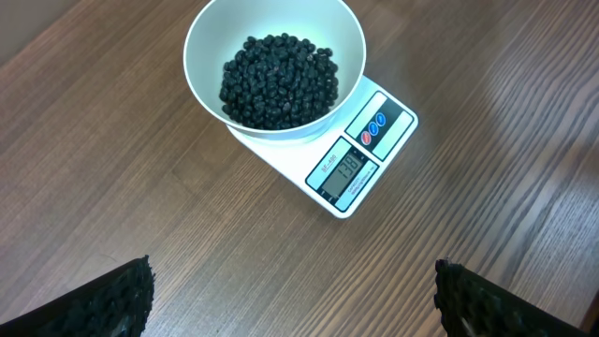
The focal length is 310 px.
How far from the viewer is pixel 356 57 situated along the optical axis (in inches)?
11.41

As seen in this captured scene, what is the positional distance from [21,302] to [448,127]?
20.26 inches

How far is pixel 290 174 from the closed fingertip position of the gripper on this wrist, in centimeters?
23.6

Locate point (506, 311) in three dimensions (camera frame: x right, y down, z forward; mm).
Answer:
(46, 31, 67)

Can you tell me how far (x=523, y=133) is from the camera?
0.363 meters

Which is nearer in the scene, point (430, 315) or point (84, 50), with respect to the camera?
point (430, 315)

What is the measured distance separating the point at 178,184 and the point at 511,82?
1.408 feet

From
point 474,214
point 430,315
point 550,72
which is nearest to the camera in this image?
point 430,315

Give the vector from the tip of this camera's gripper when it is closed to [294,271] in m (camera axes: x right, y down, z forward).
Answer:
(-0.006, 0.076, 0.230)

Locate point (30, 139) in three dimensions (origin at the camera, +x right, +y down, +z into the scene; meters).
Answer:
(-0.332, -0.036, 0.369)

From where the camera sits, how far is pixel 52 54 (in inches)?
15.78

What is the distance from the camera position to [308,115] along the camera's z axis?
1.033 ft

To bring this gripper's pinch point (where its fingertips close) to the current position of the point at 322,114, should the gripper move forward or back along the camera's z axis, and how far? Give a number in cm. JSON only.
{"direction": "forward", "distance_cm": 22.4}

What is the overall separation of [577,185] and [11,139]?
677mm

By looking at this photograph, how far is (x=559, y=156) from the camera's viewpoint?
355mm

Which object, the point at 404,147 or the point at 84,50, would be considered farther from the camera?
the point at 84,50

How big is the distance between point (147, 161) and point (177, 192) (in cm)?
5.5

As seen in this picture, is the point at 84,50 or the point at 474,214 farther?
the point at 84,50

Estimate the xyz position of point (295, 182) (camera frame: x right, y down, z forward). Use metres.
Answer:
(-0.006, 0.014, 0.328)

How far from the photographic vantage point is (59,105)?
0.381m

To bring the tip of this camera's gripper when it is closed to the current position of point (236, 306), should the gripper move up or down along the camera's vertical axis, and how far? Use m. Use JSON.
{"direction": "down", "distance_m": 0.110}

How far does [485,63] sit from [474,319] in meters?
0.405

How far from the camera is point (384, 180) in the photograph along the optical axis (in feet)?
1.148

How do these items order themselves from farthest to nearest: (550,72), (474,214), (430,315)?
(550,72)
(474,214)
(430,315)

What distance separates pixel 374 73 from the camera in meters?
0.387

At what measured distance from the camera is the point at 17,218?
344 millimetres

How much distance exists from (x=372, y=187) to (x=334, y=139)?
0.231 feet
